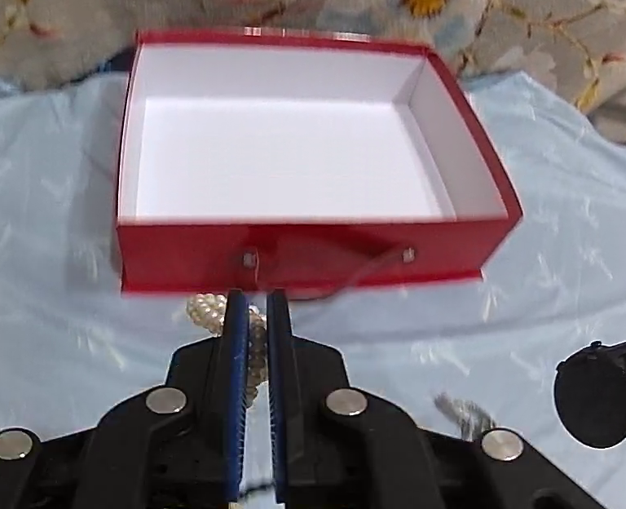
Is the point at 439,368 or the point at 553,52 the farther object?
the point at 553,52

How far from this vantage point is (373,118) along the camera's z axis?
0.567 metres

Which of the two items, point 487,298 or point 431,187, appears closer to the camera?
point 487,298

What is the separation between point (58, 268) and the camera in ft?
1.259

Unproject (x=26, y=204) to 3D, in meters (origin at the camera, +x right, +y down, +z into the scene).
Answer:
(-0.268, -0.040, 0.416)

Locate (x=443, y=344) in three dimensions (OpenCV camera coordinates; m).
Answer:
(0.109, 0.077, 0.405)

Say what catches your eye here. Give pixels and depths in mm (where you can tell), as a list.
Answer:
- open red box (306, 272): 400 mm
- pearl necklace (206, 310)

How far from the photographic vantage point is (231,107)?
0.533m

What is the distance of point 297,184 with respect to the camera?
48.6 cm

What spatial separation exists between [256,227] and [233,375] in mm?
257

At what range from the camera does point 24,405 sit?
0.973ft

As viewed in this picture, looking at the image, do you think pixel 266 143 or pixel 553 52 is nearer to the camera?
pixel 266 143

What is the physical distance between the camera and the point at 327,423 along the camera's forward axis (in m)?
0.081

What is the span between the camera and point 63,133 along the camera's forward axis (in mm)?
475

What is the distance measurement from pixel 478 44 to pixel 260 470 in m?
0.589

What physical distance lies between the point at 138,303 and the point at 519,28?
1.909 feet

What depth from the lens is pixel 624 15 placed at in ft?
1.862

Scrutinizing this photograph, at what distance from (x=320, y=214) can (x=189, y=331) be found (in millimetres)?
171
